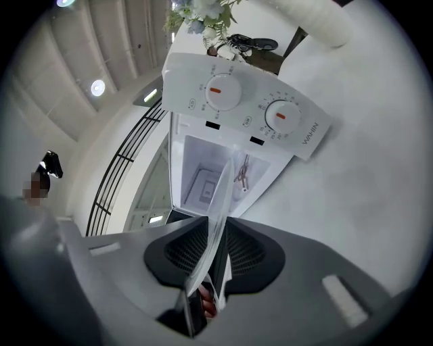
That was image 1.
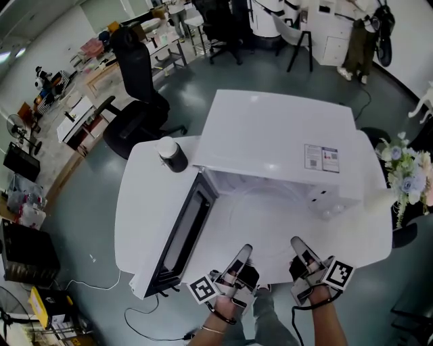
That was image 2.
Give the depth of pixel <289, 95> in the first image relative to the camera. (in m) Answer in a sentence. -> Its depth is about 0.08 m.
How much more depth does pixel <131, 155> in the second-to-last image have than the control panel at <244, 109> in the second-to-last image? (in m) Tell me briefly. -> By about 2.10 m.
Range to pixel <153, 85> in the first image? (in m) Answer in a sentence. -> It's roughly 2.84 m from the lens.
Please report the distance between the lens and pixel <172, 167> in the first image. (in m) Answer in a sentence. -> Pixel <172, 167> in the first image sits about 0.21 m away.
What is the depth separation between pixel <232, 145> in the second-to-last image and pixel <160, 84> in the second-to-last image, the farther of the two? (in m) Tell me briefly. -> Just about 2.79 m.
